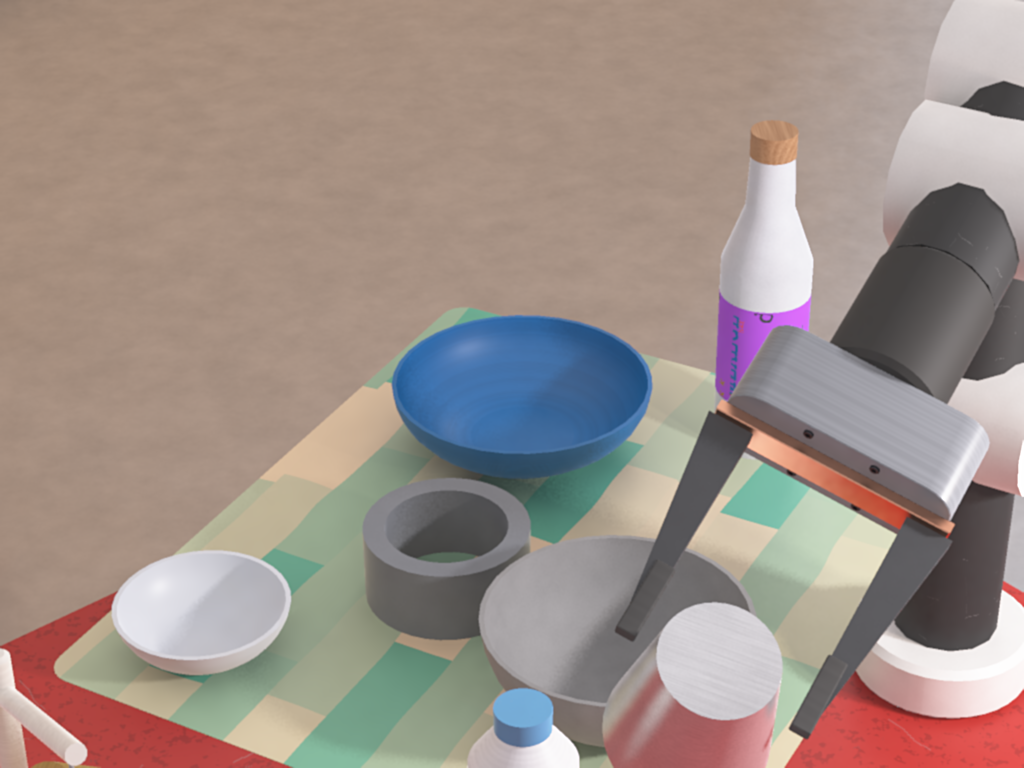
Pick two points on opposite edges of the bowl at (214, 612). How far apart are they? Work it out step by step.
Physical size: about 10.3 cm
Edge pixels: (112, 612), (287, 612)
Size in the image = 287 - 112 = 175 px
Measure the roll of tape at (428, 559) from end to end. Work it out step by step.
Physical size: about 9.4 cm
Edge pixels: (364, 559), (519, 559)
Size in the image = 519 - 364 = 155 px
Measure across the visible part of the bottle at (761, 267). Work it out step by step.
Physical size: about 5.9 cm
Edge pixels: (721, 265), (812, 270)
Size in the image = sqrt((812 - 721)^2 + (270 - 265)^2) = 91 px
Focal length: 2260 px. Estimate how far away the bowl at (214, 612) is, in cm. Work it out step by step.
Depth = focal length * physical size / size in the image = 2260 * 10.3 / 175 = 133.0 cm
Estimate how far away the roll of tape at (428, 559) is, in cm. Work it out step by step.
Depth = focal length * physical size / size in the image = 2260 * 9.4 / 155 = 137.1 cm
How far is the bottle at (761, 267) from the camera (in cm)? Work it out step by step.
Depth = focal length * physical size / size in the image = 2260 * 5.9 / 91 = 146.5 cm
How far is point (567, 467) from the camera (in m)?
1.469
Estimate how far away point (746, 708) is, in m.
0.939
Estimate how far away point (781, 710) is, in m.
1.307
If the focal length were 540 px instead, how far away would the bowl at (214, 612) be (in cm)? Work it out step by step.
Depth = focal length * physical size / size in the image = 540 * 10.3 / 175 = 31.8 cm
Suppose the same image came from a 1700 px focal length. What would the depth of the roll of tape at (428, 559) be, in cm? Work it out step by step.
Depth = focal length * physical size / size in the image = 1700 * 9.4 / 155 = 103.1 cm
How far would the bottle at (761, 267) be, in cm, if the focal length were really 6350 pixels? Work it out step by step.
Depth = focal length * physical size / size in the image = 6350 * 5.9 / 91 = 411.7 cm
